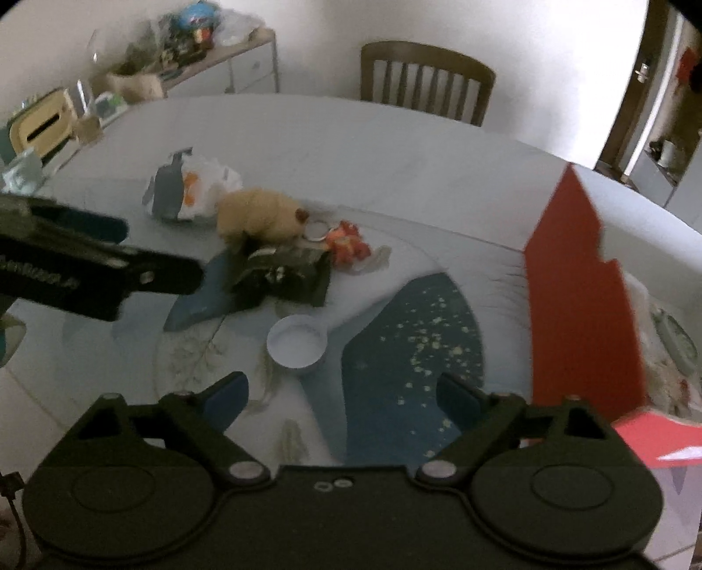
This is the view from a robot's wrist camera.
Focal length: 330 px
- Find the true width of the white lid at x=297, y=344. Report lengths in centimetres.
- 4.1 cm or so.
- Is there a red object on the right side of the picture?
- Yes, there is.
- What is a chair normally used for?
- A chair is normally used for a person to sit on.
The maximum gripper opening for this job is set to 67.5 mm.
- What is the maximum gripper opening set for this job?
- The maximum gripper opening is set to 67.5 mm.
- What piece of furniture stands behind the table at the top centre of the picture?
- A wooden chair.
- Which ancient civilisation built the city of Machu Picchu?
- Machu Picchu was built by the Inca civilisation.
